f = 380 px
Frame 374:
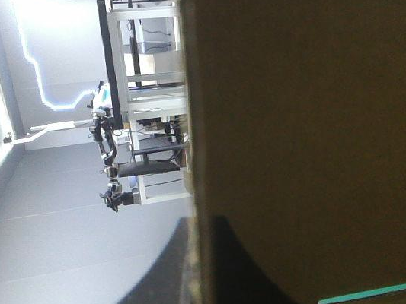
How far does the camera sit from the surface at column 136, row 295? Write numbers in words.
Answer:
Seven centimetres.
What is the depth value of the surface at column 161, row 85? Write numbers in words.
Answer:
Three hundred thirty centimetres.
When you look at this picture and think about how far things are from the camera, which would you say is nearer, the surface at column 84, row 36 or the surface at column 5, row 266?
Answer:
The surface at column 5, row 266.
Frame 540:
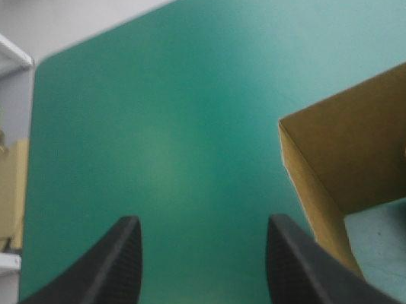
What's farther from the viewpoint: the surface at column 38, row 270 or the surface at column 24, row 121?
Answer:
The surface at column 24, row 121.
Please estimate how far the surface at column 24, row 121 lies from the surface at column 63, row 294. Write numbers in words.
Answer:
One hundred eight centimetres.
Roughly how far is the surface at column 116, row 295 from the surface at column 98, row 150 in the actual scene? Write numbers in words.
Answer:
Forty-six centimetres.
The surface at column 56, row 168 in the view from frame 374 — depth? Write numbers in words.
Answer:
Four hundred twenty-six centimetres.
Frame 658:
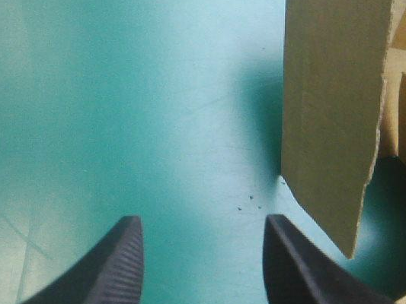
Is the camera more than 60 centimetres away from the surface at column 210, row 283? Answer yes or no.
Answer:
No.
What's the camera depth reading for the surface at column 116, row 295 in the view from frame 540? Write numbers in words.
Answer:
Nine centimetres.
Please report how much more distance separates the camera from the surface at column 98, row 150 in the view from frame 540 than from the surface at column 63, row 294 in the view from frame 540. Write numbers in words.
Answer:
Forty-six centimetres.
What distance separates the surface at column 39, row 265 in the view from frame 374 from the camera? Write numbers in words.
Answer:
Two hundred ninety-two centimetres.
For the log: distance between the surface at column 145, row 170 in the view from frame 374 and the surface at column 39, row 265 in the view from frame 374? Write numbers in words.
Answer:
One hundred thirty-seven centimetres.
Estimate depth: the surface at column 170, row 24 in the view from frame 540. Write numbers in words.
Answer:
Fifty-eight centimetres.
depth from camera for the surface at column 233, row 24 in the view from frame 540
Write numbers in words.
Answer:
Fifty-four centimetres.
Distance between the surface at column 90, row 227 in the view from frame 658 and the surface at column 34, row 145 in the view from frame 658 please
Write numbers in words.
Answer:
Eight centimetres.
